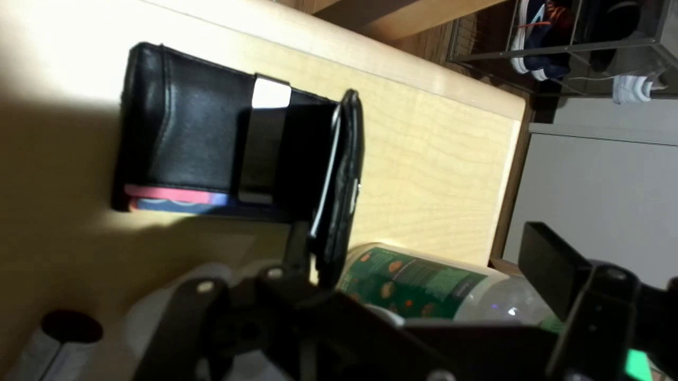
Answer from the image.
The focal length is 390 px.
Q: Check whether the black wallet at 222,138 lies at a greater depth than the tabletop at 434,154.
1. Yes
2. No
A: 2
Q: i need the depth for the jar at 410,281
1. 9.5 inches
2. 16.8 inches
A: 1
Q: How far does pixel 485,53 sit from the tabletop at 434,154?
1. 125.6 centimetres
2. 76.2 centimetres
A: 1
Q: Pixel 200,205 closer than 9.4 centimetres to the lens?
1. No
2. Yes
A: 1
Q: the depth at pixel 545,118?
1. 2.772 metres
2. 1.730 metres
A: 2
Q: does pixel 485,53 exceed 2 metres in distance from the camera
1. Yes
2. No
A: 2
